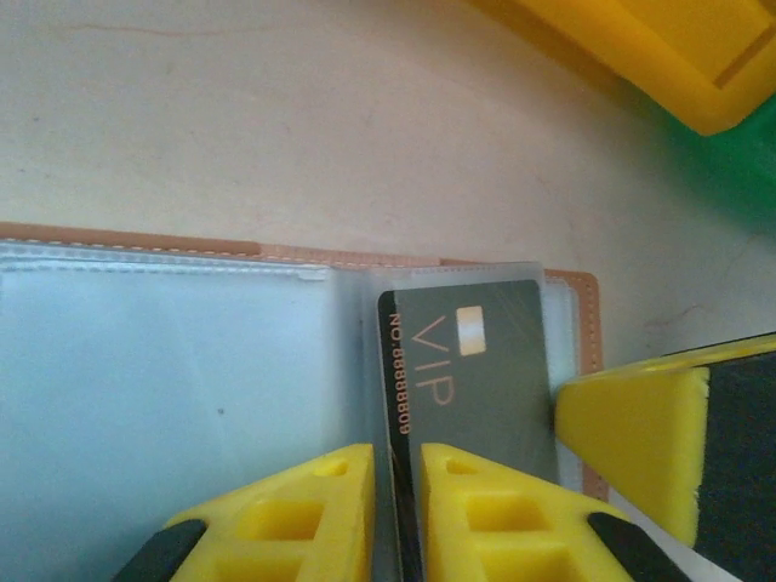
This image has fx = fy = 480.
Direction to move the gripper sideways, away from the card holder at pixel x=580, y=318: left.
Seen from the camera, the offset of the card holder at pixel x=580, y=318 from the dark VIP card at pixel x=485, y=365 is 1.3 inches right, 0.4 inches up and 1.1 inches forward.
